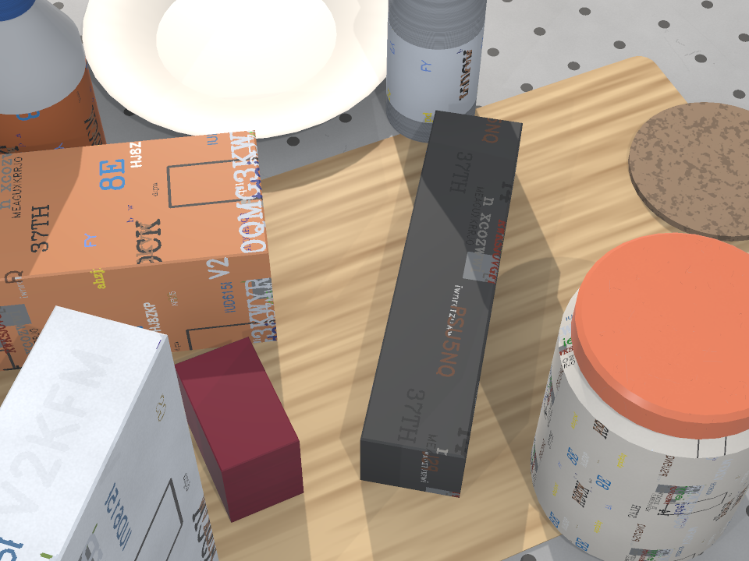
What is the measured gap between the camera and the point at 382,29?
0.681 metres

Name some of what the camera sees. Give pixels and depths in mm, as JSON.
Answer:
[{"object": "jar", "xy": [649, 401], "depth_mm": 422}, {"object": "box", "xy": [441, 308], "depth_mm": 545}]

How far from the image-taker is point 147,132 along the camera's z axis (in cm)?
65.3

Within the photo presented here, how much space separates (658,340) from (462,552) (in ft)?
0.452

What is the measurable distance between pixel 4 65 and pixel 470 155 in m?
0.213

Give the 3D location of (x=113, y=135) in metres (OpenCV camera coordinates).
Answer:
(-0.134, -0.075, 0.652)

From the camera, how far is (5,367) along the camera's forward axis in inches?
22.25

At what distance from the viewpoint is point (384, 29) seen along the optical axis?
26.79 inches

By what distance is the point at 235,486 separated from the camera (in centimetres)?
50.2

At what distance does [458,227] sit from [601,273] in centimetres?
12.8

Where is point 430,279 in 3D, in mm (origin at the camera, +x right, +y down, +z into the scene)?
(24, -1, 554)

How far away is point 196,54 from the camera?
26.81 inches

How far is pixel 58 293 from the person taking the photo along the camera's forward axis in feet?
1.726

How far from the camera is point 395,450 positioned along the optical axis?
51.0 centimetres

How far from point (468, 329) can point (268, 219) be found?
132mm

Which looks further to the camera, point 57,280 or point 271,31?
point 271,31

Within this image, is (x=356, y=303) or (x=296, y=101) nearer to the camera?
(x=356, y=303)

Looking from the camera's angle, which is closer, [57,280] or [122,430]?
[122,430]
